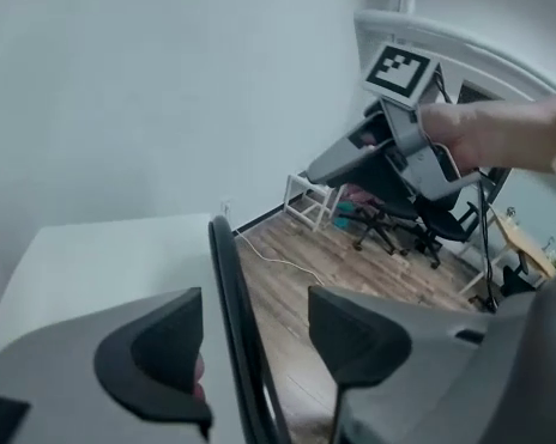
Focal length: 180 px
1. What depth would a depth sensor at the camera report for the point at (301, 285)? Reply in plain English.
The depth of the point at (301, 285) is 1.27 m.
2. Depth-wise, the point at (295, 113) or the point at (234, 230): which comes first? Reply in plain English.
Depth-wise, of the point at (295, 113) and the point at (234, 230), the nearer is the point at (295, 113).
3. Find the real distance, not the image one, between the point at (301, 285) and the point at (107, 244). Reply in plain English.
The real-world distance between the point at (301, 285) and the point at (107, 244) is approximately 1.17 m.
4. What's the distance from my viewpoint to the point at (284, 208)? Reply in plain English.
From the viewpoint of this photo, the point at (284, 208) is 1.87 m away.
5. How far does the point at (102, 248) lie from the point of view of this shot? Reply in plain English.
The camera is separated from the point at (102, 248) by 0.34 m.
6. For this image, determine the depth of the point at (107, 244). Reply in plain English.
Looking through the camera, the point at (107, 244) is about 0.35 m away.
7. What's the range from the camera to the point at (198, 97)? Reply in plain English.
From where the picture was taken, the point at (198, 97) is about 0.65 m away.
